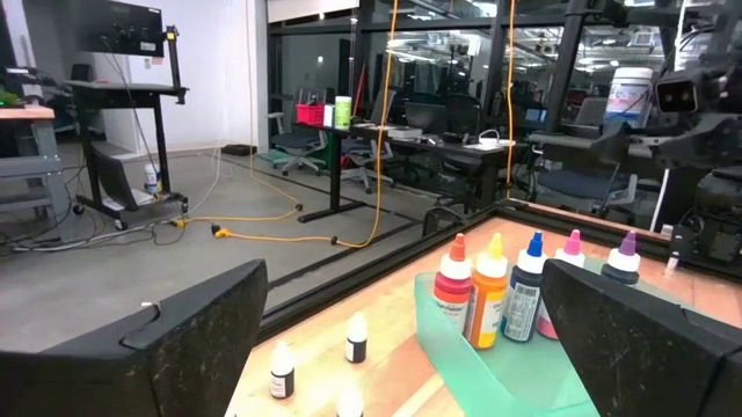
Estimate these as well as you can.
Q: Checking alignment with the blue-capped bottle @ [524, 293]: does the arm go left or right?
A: right
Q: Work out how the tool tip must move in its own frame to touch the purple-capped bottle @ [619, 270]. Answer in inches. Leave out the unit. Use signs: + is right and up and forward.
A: [9.7, -5.3, 9.8]
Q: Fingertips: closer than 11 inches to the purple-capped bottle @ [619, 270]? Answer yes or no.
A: No.
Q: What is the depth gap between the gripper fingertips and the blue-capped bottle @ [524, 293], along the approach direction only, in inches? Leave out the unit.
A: 9.0
